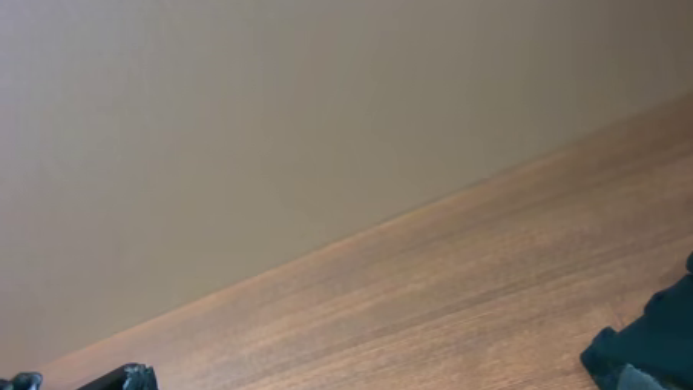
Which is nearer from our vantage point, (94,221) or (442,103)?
(442,103)

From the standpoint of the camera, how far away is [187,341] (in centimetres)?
61.7

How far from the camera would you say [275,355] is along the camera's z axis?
0.49 m

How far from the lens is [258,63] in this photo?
56.5 cm

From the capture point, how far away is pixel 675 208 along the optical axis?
0.39 m

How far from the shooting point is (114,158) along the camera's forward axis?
63.0 centimetres

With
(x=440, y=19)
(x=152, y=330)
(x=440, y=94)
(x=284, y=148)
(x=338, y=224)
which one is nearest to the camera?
(x=440, y=19)

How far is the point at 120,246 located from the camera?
2.258 feet

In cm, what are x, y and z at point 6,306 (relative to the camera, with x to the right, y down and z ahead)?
(-48.6, 16.1, 74.9)

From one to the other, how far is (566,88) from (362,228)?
29.9 centimetres

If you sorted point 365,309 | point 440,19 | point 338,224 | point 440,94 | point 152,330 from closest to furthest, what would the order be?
point 365,309
point 440,19
point 440,94
point 338,224
point 152,330

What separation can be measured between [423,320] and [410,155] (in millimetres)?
236

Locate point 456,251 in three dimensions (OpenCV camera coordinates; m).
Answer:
(0.112, 0.057, 0.496)

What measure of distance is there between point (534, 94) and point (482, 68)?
69 mm

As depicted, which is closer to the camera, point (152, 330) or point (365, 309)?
point (365, 309)

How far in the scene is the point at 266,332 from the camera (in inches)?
21.32

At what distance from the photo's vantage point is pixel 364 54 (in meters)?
0.55

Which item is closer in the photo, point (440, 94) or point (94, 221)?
point (440, 94)

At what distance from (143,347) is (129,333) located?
0.270 ft

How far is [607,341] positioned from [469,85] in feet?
1.14

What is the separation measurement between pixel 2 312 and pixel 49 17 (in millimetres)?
447

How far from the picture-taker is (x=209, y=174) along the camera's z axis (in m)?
0.63

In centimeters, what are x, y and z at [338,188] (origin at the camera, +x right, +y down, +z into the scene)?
(-0.9, -0.8, 62.7)
